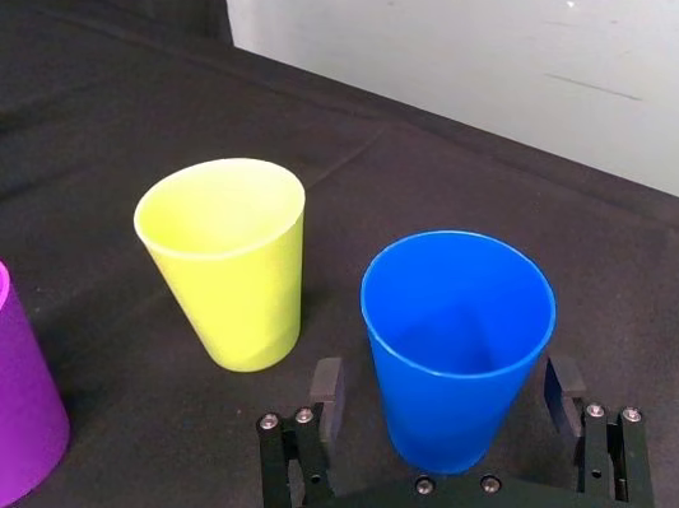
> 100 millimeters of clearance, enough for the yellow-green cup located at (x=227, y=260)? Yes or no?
yes
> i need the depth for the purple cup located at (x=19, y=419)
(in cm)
It's 16.9 centimeters away.
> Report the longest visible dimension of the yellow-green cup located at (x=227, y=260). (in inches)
I'd guess 3.6 inches.
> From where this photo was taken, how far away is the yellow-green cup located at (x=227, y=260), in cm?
Estimated at 17.4 centimeters.
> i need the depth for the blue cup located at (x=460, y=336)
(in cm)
Looks like 21.2 centimeters.
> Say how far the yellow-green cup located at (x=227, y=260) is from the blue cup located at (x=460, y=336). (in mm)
Looks like 99 millimeters.
